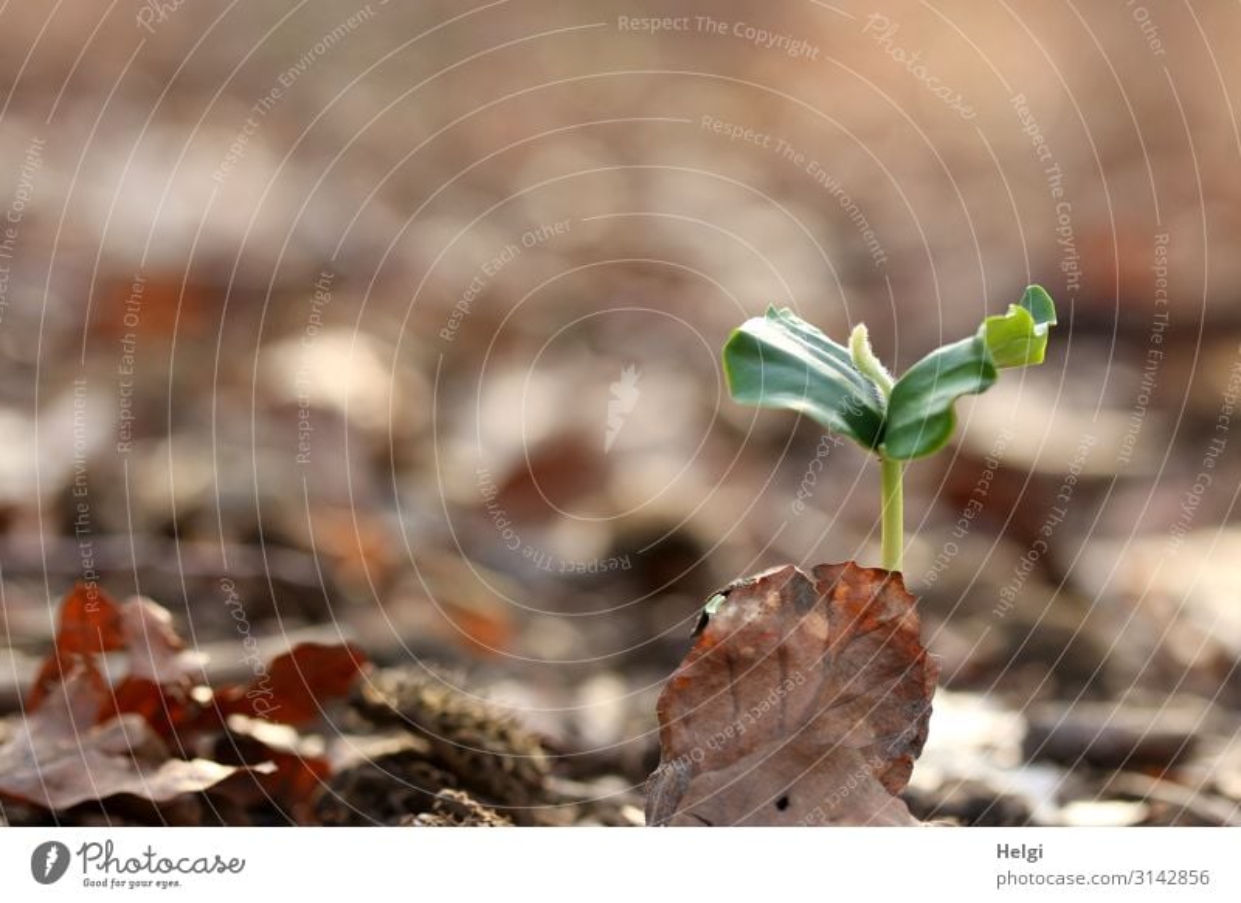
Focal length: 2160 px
depth to the dead leaf fragment @ 796,705 (cm): 25.4
the green seedling observed depth (cm): 25.8
pixel 871,770 z distance from camera (cm): 25.1
the curled green leaf @ 802,376 depth (from camera) (cm): 25.4
the green cotyledon leaf @ 962,376 depth (cm): 24.4
pixel 452,767 camera depth (cm): 29.4
